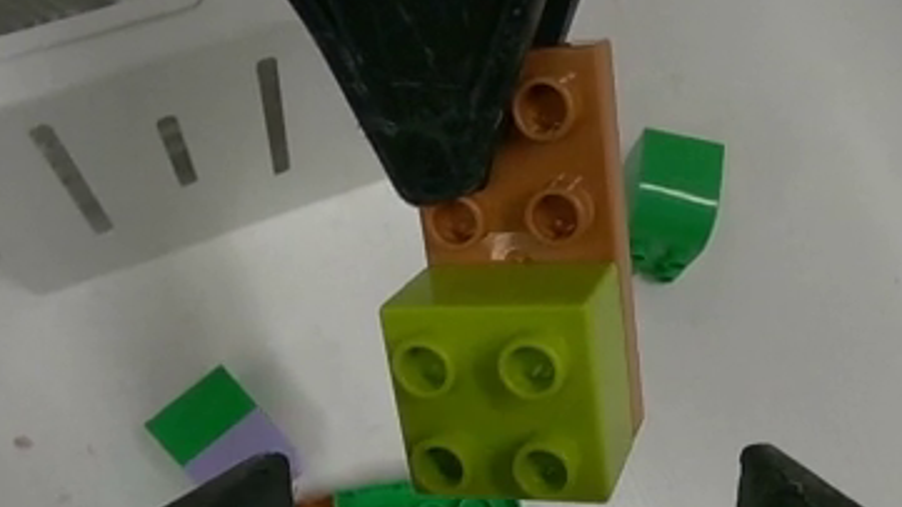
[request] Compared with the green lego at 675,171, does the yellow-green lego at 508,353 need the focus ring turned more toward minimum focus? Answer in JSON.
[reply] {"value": "yes"}
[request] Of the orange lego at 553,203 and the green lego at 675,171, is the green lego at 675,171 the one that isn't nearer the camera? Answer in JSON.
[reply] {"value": "yes"}
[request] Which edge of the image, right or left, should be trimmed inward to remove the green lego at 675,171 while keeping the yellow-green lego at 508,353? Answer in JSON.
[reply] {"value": "right"}
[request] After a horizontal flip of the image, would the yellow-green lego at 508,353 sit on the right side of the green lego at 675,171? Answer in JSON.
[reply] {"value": "yes"}
